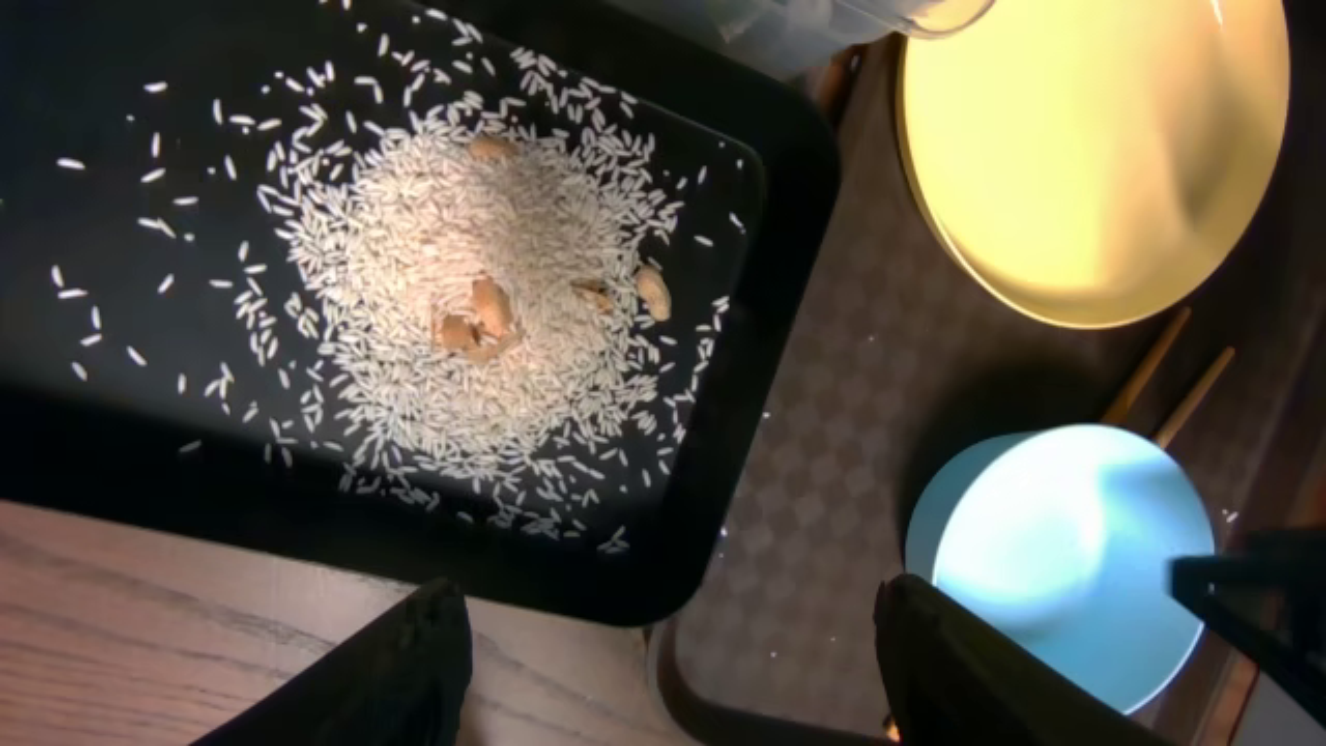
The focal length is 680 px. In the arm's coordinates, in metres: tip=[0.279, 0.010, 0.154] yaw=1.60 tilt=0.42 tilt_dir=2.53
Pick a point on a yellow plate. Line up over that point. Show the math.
Yellow plate: pixel (1092, 110)
Spot straight below the gripper: (553, 412)
Offset right in the picture ≈ 0.229 m
Offset up in the picture ≈ 0.124 m
Picture right, in the arm's axes = (cos(yaw), sin(yaw)) = (cos(1.60), sin(1.60)) = (-0.029, 1.000)
Picture up, in the arm's axes = (-sin(yaw), cos(yaw)) = (-1.000, -0.029)
Move = offset right · picture right + offset up · picture up = 0.229 · (-0.029, 1.000) + 0.124 · (-1.000, -0.029) = (-0.131, 0.225) m
New position = tip + move = (0.279, 0.010) + (-0.131, 0.225) = (0.148, 0.235) m
Distance to move = √((-0.131)² + 0.225²) = 0.260 m
Lined up already (within 0.02 m)? 0.260 ≥ 0.02, so no
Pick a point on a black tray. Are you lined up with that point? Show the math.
Black tray: pixel (94, 465)
Spot straight below the gripper: (553, 412)
Offset right in the picture ≈ -0.143 m
Offset up in the picture ≈ -0.010 m
Picture right, in the arm's axes = (cos(yaw), sin(yaw)) = (cos(1.60), sin(1.60)) = (-0.029, 1.000)
Picture up, in the arm's axes = (-sin(yaw), cos(yaw)) = (-1.000, -0.029)
Move = offset right · picture right + offset up · picture up = -0.143 · (-0.029, 1.000) + (-0.010) · (-1.000, -0.029) = (0.014, -0.143) m
New position = tip + move = (0.279, 0.010) + (0.014, -0.143) = (0.293, -0.133) m
Distance to move = √(0.014² + (-0.143)²) = 0.144 m
Lined up (within 0.02 m)? 0.144 ≥ 0.02, so no
